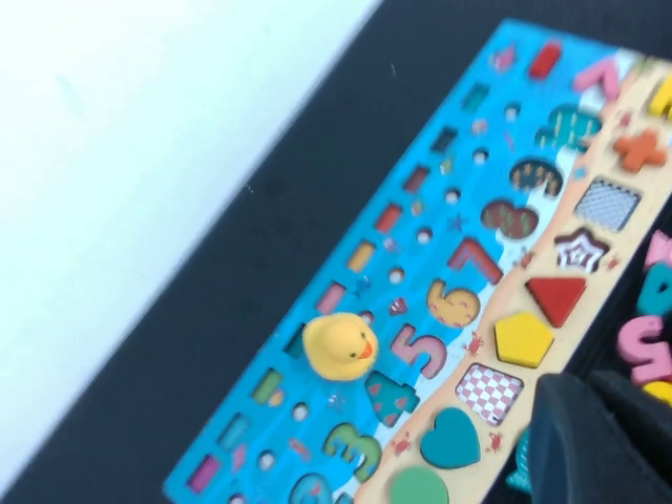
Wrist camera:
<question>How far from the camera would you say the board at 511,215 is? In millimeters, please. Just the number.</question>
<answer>437</answer>
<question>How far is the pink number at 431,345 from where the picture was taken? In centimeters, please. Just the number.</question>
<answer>40.7</answer>
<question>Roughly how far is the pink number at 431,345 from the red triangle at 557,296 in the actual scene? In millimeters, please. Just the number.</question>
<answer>83</answer>
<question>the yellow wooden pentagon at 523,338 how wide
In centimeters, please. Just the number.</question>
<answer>3.3</answer>
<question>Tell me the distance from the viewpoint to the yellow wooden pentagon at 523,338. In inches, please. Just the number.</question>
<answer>15.3</answer>
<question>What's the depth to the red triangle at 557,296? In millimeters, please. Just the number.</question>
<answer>395</answer>
